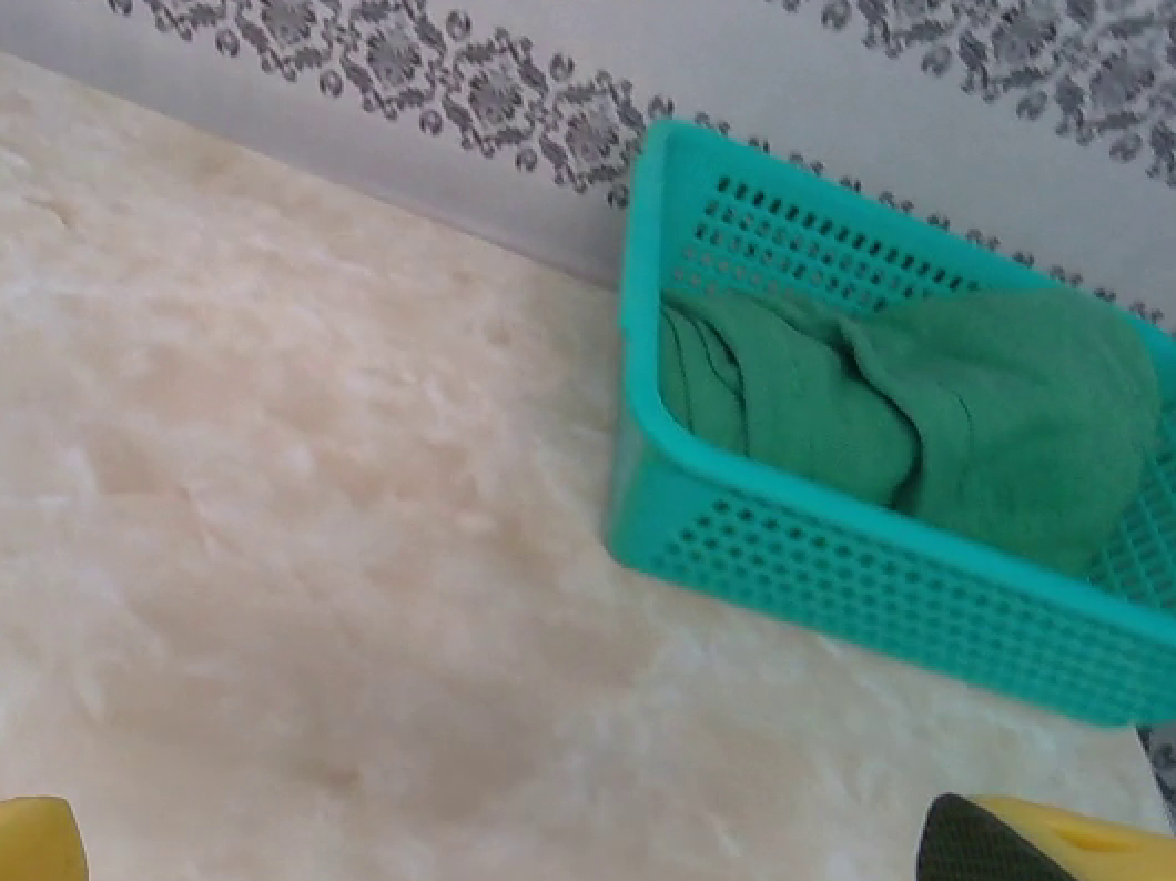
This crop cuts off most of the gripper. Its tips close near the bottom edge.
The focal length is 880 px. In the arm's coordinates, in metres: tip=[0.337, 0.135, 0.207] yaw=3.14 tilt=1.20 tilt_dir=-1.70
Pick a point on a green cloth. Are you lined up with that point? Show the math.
Green cloth: pixel (990, 418)
Spot straight below the gripper: below the picture
Error right in the picture ≈ 0.249 m
Error up in the picture ≈ 0.242 m
Picture right, in the arm's axes = (cos(yaw), sin(yaw)) = (cos(3.14), sin(3.14)) = (-1.000, 0.002)
Picture up, in the arm's axes = (-sin(yaw), cos(yaw)) = (-0.002, -1.000)
Move = error right × picture right + error up × picture up = 0.249 × (-1.000, 0.002) + 0.242 × (-0.002, -1.000) = (-0.249, -0.242) m
Target = tip + move = (0.337, 0.135) + (-0.249, -0.242) = (0.088, -0.107) m
Length of the move = √((-0.249)² + (-0.242)²) = 0.347 m
Lined up (within 0.02 m)? 0.347 ≥ 0.02, so no
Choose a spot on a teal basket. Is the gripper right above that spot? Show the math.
Teal basket: pixel (1110, 646)
Spot straight below the gripper: below the picture
Error right in the picture ≈ 0.303 m
Error up in the picture ≈ 0.159 m
Picture right, in the arm's axes = (cos(yaw), sin(yaw)) = (cos(3.14), sin(3.14)) = (-1.000, 0.002)
Picture up, in the arm's axes = (-sin(yaw), cos(yaw)) = (-0.002, -1.000)
Move = error right × picture right + error up × picture up = 0.303 × (-1.000, 0.002) + 0.159 × (-0.002, -1.000) = (-0.303, -0.158) m
Target = tip + move = (0.337, 0.135) + (-0.303, -0.158) = (0.034, -0.023) m
Length of the move = √((-0.303)² + (-0.158)²) = 0.342 m
Lined up (within 0.02 m)? 0.342 ≥ 0.02, so no
